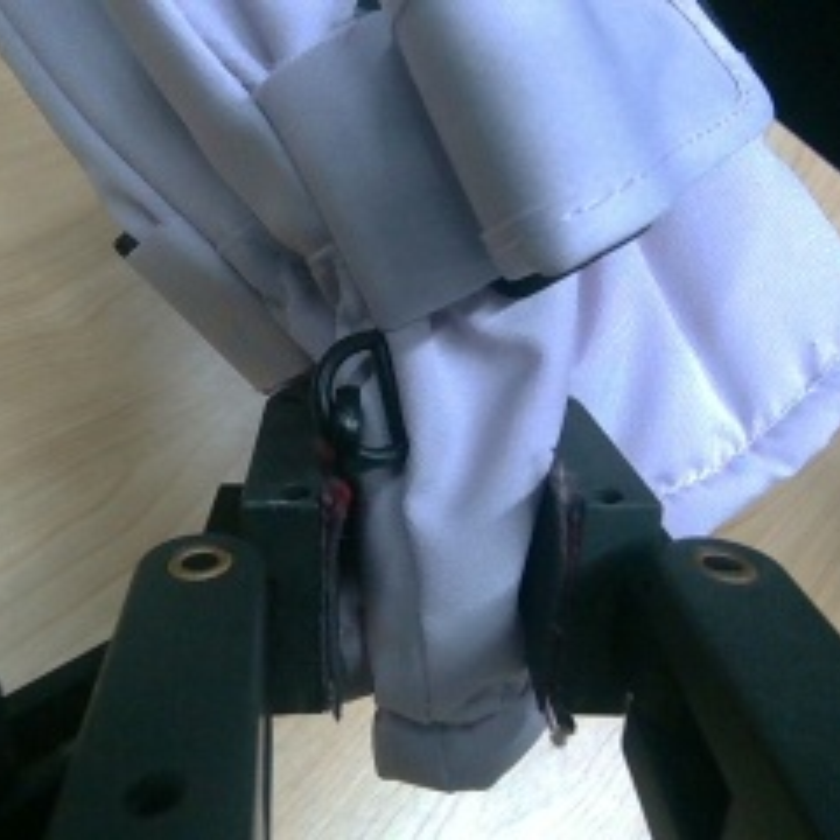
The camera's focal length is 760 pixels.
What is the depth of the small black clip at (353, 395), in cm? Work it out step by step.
True size ≈ 1.5 cm
Endpoints: (342, 340), (368, 467)
Size in pixels = √((368 - 342)² + (467 - 340)²) = 130 px
Distance = focal length · true size / size in pixels = 760 · 1.5 / 130 = 8.8 cm
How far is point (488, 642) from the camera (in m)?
0.087
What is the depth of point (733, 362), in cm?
10.8
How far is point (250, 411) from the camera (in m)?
0.230
